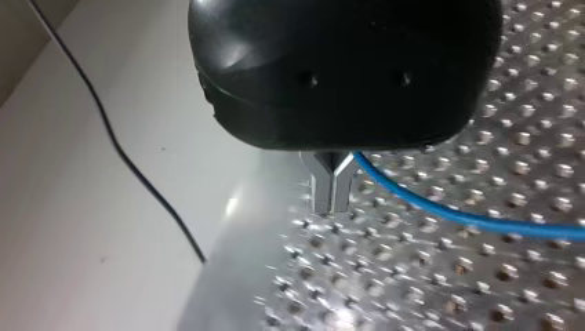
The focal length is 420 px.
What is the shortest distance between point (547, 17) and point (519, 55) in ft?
0.121

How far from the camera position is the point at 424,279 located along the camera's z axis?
0.215 metres

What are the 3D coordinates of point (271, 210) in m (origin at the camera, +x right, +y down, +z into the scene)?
(-0.017, 0.021, 0.273)

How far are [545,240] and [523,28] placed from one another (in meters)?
0.150

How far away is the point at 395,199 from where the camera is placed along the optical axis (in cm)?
24.4

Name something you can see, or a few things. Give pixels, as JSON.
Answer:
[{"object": "thin black wire", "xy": [117, 145]}]

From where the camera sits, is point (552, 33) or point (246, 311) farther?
point (552, 33)

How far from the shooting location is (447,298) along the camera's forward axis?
20.6 cm

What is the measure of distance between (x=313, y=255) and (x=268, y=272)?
30 millimetres

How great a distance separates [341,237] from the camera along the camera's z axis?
24.4 cm

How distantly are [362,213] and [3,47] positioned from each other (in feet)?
4.741

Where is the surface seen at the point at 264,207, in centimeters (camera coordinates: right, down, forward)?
(-2.2, 1.9, 27.7)

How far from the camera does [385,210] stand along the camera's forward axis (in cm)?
24.3

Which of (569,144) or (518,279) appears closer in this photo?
(518,279)

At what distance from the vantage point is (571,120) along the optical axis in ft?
0.755

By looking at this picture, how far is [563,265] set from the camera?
0.195 metres

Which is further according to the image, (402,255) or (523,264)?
(402,255)

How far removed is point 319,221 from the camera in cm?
25.5
